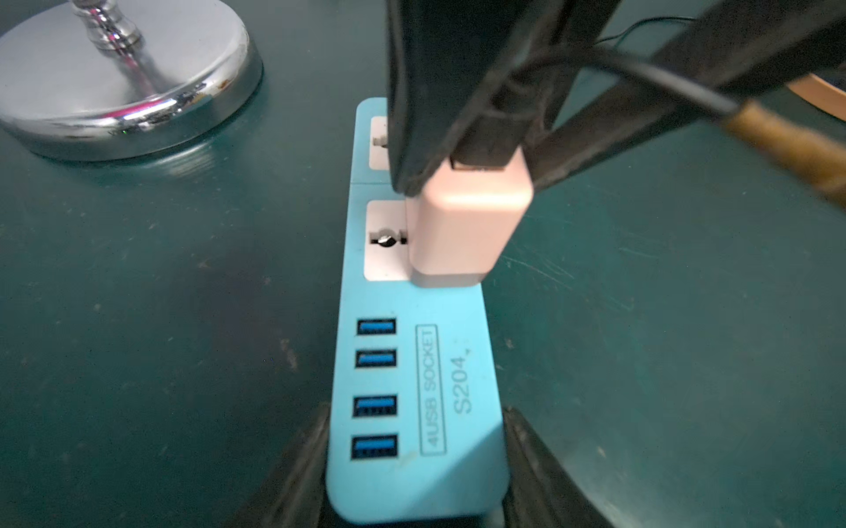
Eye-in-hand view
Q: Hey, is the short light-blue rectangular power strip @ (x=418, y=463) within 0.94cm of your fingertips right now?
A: Nope
